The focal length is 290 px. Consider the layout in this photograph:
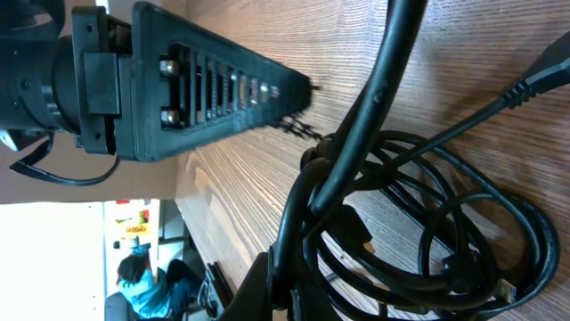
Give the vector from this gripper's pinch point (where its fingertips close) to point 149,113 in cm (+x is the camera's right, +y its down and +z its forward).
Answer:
(-5.7, -5.5, 2.9)

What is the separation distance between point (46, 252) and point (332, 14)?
262.7 centimetres

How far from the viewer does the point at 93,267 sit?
88.00 inches

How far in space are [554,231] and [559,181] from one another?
0.077 ft

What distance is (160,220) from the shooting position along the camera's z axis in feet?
7.188

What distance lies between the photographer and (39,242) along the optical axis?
6.644ft

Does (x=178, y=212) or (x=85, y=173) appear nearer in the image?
(x=85, y=173)

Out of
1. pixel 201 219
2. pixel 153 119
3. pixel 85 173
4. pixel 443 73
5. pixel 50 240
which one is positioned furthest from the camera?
pixel 50 240

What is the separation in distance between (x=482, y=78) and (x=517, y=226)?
0.081m

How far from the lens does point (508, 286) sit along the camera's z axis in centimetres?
14.5

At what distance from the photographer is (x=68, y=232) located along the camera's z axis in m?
2.100

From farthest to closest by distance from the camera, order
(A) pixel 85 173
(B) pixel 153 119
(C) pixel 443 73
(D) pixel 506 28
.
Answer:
(A) pixel 85 173 → (C) pixel 443 73 → (D) pixel 506 28 → (B) pixel 153 119

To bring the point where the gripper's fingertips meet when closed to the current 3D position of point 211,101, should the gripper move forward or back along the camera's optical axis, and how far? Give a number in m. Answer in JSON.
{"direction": "forward", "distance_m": 0.032}

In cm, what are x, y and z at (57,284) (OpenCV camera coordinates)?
(-168.4, 93.6, 214.1)

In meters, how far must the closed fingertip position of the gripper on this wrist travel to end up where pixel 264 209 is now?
0.291

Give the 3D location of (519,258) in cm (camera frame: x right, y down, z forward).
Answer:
(12.1, 5.0, 14.6)

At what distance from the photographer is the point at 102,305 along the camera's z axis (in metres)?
2.335

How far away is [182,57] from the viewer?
12.4cm

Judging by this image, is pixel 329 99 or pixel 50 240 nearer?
pixel 329 99

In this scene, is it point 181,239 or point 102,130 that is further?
point 181,239

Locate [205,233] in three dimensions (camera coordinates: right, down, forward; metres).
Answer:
(-0.166, 0.158, 0.622)

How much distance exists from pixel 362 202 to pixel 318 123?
0.090 m

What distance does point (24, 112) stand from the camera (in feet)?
0.509

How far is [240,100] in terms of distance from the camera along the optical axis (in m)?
0.128

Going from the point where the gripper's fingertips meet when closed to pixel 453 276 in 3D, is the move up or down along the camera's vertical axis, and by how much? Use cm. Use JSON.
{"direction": "down", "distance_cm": 2.0}

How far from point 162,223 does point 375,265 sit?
2.362 meters

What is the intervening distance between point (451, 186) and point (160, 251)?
2.465 meters
